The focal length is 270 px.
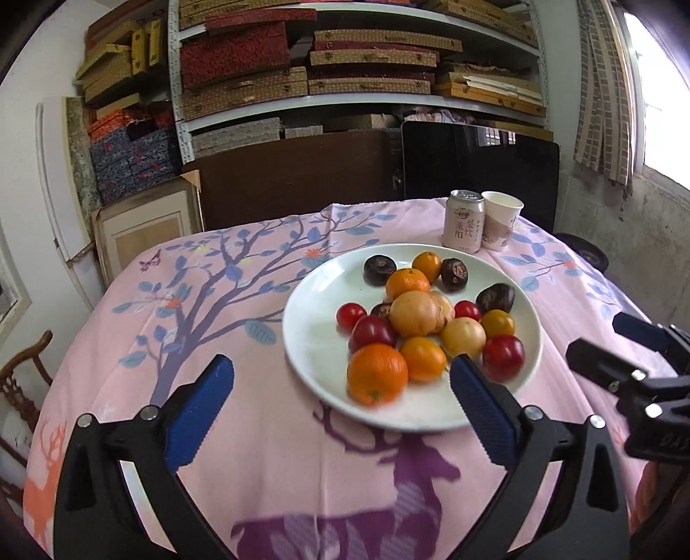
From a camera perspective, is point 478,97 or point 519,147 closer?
point 478,97

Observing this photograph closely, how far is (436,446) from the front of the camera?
0.16 meters

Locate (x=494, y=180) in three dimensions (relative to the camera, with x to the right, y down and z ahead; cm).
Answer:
(72.5, -48.7, 103.1)

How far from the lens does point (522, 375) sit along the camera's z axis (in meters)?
0.17

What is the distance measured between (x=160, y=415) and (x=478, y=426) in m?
0.11

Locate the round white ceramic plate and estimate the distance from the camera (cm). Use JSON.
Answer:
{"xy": [317, 366], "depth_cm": 21.4}

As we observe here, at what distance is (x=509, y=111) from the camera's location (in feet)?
3.14

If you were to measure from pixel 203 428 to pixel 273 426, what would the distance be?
12.8 cm

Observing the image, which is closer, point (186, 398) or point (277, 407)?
point (186, 398)

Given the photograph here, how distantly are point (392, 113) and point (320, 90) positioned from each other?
1.311 feet

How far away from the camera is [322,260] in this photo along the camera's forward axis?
0.40 meters

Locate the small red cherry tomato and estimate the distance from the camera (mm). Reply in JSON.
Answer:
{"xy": [350, 314], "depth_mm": 259}

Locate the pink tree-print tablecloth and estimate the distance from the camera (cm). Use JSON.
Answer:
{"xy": [207, 310], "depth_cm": 31.0}

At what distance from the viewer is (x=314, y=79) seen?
85.3 cm

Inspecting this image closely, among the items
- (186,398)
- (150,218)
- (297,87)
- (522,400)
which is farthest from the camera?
(150,218)

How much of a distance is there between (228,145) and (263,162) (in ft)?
0.64

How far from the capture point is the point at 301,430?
0.606ft

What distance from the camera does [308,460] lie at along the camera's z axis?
6.46 inches

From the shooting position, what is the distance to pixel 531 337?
201mm

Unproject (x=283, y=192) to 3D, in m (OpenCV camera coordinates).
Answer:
(-0.243, -0.385, 1.051)
